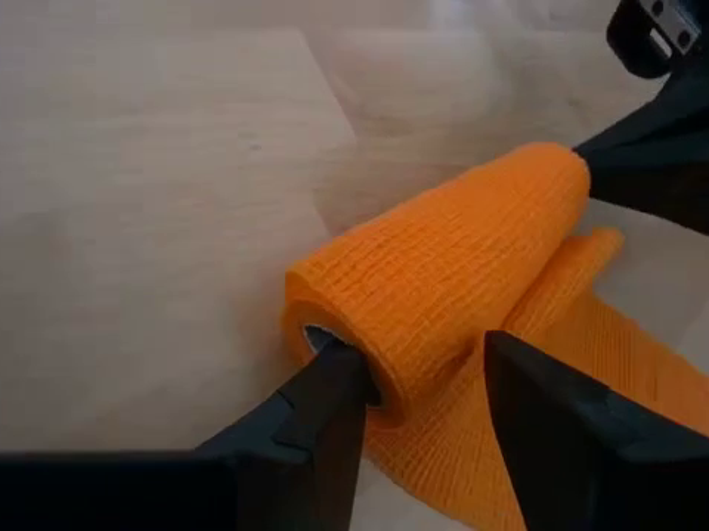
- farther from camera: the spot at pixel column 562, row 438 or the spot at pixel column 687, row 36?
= spot at pixel column 687, row 36
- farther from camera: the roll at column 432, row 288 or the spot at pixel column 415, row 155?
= spot at pixel column 415, row 155
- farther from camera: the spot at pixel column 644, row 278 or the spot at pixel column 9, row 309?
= spot at pixel column 644, row 278
